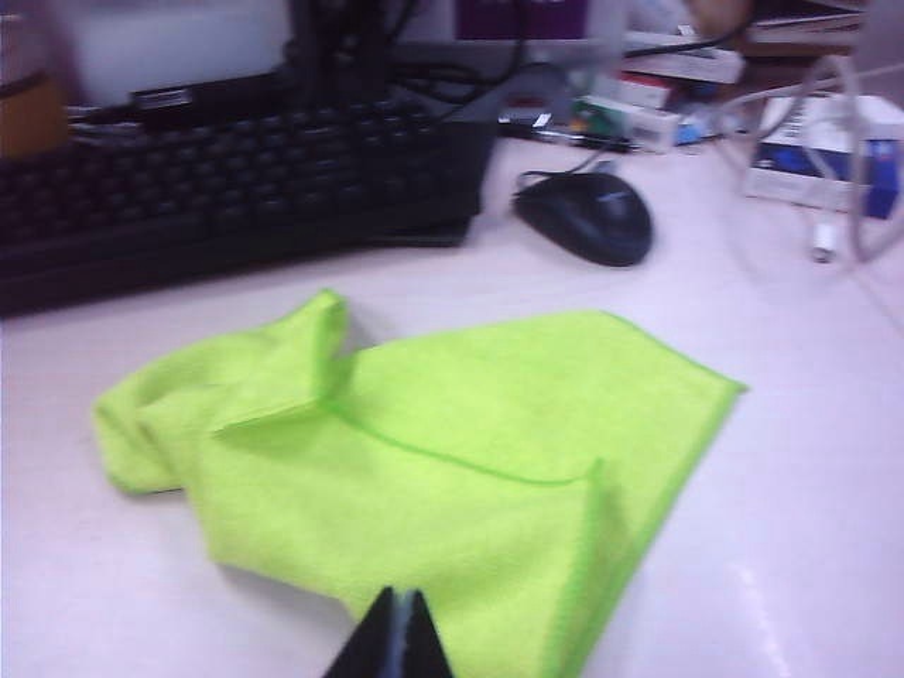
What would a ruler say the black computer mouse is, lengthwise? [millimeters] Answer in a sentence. Lengthwise, the black computer mouse comes in at around 87 mm.
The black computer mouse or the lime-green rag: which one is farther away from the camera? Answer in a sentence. Of the pair the black computer mouse and the lime-green rag, the one farther out is the black computer mouse.
